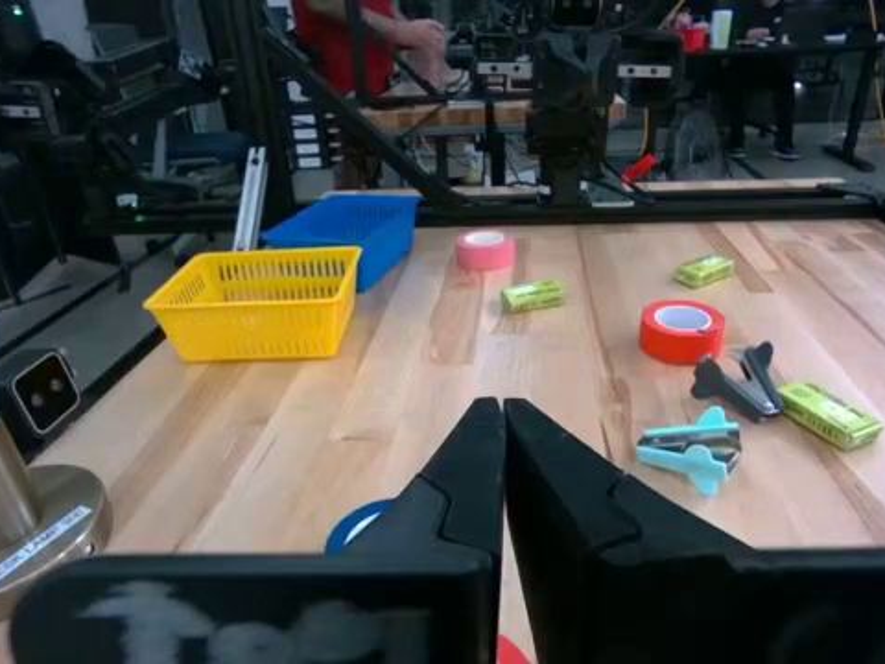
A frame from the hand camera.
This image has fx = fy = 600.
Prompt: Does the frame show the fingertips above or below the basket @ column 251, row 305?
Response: Below.

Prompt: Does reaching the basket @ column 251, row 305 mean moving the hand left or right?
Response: Left.

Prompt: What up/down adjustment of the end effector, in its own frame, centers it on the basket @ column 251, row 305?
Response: Down by 8.5 cm.

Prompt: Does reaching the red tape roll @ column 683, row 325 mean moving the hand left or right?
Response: Right.

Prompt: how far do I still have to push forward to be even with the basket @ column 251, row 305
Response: About 33.3 cm.

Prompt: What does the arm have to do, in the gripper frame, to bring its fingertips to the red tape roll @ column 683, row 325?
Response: Right by 16.2 cm / down by 10.3 cm / forward by 33.6 cm.

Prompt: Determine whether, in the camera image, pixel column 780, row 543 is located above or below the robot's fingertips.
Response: Below.

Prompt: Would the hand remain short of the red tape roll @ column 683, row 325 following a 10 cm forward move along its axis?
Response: Yes.

